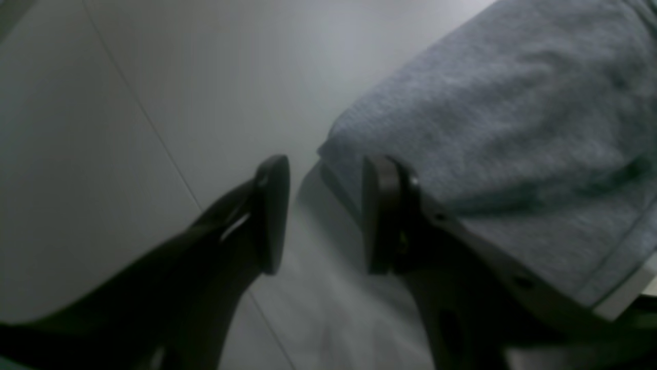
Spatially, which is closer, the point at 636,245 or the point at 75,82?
the point at 636,245

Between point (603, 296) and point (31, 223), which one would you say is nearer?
point (603, 296)

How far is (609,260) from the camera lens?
0.173 meters

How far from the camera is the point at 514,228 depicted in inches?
7.07

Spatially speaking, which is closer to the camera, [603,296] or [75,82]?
[603,296]

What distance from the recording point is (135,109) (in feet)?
0.785

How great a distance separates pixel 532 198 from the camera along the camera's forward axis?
0.175 meters

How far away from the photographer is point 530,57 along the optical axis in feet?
0.571

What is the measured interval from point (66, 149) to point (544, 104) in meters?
0.374

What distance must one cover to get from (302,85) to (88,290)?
23.9 cm

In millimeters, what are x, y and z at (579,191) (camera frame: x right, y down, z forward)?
(156, 2, 175)

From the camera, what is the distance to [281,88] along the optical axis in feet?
0.735

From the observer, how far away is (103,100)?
0.245 meters

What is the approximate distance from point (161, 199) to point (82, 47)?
0.175m

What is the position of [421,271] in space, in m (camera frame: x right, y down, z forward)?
(0.027, 0.025, 0.085)

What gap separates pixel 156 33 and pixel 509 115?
0.293m

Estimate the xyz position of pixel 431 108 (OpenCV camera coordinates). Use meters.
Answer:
(0.060, -0.049, 0.170)

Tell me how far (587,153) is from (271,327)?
23.9 cm

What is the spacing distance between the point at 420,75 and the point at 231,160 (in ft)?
0.500

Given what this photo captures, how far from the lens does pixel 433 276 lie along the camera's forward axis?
7.9cm

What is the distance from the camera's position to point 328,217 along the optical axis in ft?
0.677
